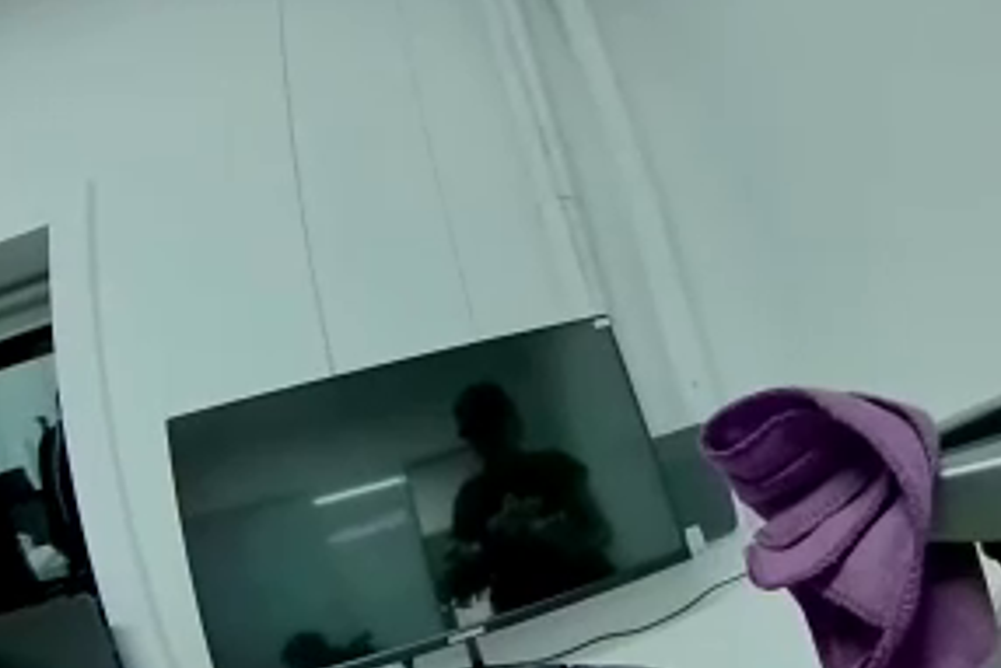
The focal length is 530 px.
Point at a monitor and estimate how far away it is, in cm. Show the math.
Location: (372, 515)
Endpoints: (385, 366), (458, 633)
Span in pixels = √((458 − 385)² + (633 − 366)²) = 277 px
True span ≈ 35.5 cm
Distance = focal length × true span / span in pixels = 530 × 35.5 / 277 = 67.9 cm
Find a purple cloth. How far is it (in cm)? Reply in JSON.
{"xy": [855, 540], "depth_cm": 15.6}
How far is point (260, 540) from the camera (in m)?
0.582
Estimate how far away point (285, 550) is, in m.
0.585
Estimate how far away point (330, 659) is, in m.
0.561
